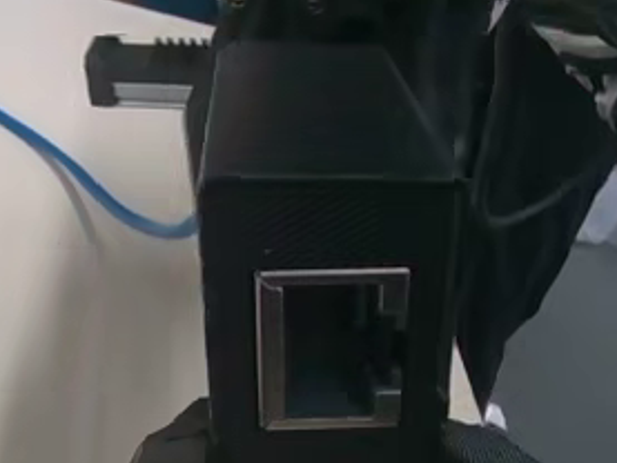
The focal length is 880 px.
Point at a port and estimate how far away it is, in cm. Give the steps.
Pixel: (333, 335)
Endpoints: (259, 349), (404, 349)
Size in pixels = 404 - 259 = 145 px
True size: about 1.3 cm
Depth = focal length * true size / size in pixels = 880 * 1.3 / 145 = 7.9 cm
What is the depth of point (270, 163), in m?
0.077
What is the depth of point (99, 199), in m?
0.368
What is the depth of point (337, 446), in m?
0.081
